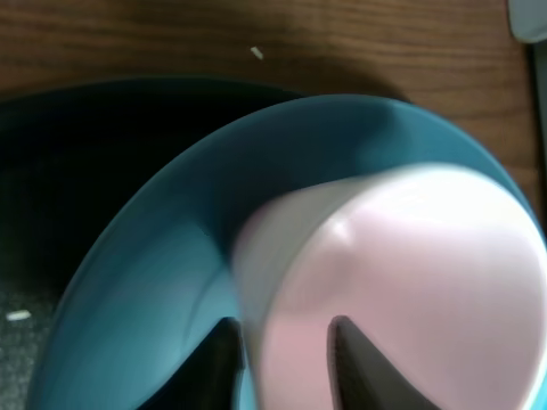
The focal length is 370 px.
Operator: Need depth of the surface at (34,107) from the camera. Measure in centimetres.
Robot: 12.1
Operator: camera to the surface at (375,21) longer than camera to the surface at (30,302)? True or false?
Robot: true
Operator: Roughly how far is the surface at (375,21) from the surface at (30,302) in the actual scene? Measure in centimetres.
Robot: 19.6
